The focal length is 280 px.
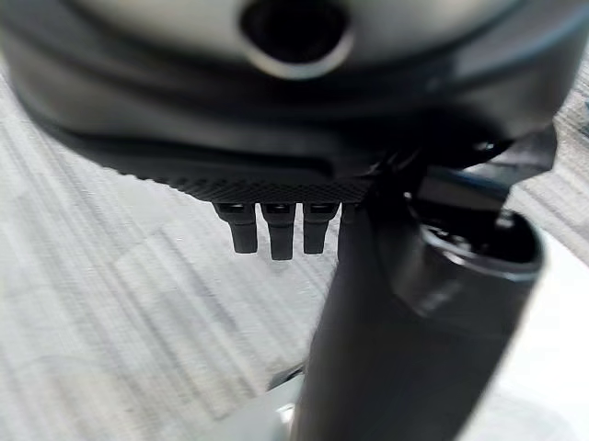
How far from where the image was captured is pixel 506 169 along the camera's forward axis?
2.52 inches

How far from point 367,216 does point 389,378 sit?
4.8 centimetres

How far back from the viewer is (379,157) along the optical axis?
2.62 inches

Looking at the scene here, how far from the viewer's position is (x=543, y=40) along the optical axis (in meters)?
0.04

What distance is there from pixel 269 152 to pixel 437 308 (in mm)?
54

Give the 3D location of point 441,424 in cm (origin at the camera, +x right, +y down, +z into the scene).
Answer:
(4.0, 5.8, 8.3)

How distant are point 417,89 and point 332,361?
8.5cm

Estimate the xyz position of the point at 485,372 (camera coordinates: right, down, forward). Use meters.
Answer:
(0.046, 0.037, 0.072)

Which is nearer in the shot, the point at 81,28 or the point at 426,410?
the point at 81,28

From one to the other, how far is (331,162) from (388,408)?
77mm

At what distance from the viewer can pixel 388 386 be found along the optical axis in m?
0.08

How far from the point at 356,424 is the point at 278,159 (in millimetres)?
91

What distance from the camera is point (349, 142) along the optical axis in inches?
2.43

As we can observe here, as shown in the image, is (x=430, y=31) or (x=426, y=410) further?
(x=426, y=410)

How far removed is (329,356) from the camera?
0.10m

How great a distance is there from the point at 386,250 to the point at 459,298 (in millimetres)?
20

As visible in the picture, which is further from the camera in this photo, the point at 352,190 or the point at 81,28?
the point at 352,190

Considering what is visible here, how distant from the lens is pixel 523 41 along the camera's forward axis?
0.05 metres

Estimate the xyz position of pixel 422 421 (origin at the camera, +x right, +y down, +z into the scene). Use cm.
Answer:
(3.5, 5.7, 8.4)

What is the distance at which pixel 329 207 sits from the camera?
0.10m

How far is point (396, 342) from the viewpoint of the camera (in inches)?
3.06
